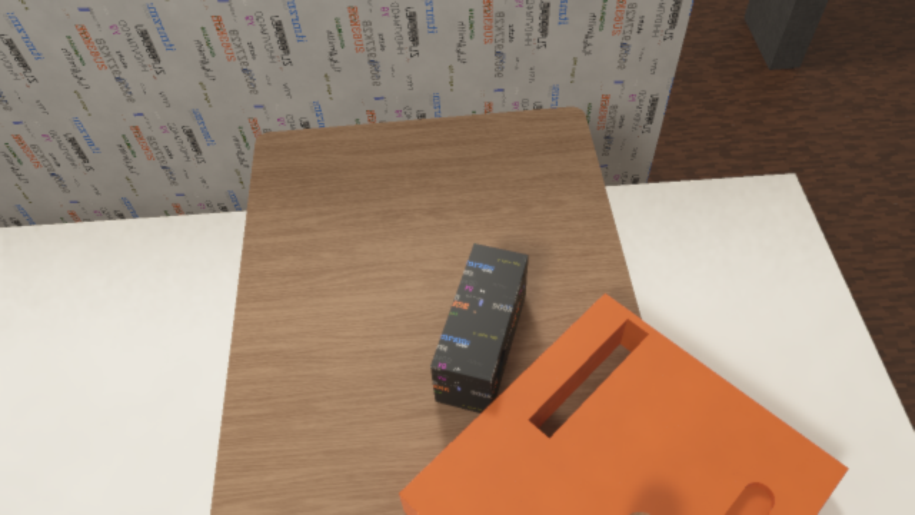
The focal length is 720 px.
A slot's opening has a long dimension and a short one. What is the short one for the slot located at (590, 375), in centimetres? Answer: Around 2 cm.
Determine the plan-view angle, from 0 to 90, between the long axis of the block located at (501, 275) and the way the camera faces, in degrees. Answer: Around 19°.
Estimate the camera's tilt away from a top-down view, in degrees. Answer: Around 37°.
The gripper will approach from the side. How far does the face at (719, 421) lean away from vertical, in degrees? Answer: Around 90°.
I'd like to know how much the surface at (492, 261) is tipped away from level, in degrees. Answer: Around 0°.
